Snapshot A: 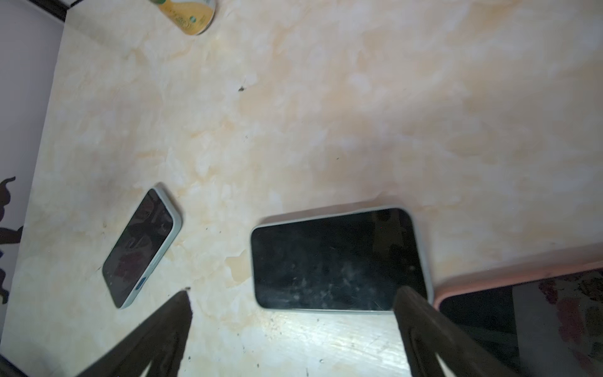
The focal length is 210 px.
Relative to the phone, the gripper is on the right.
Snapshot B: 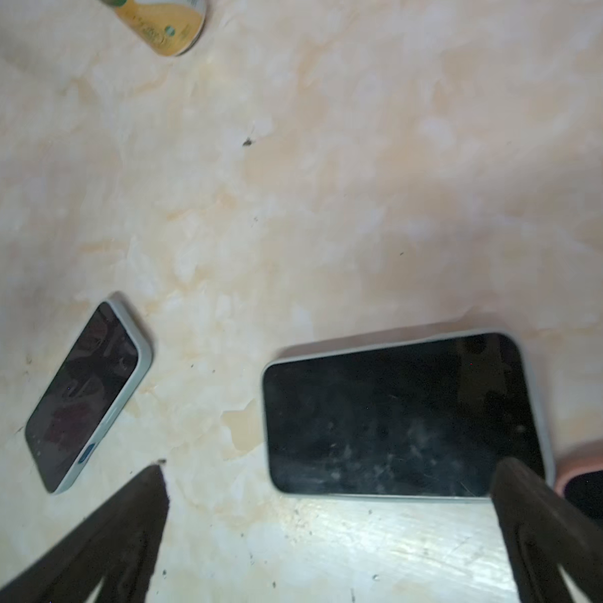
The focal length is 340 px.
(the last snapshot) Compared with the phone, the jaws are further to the right in the image.
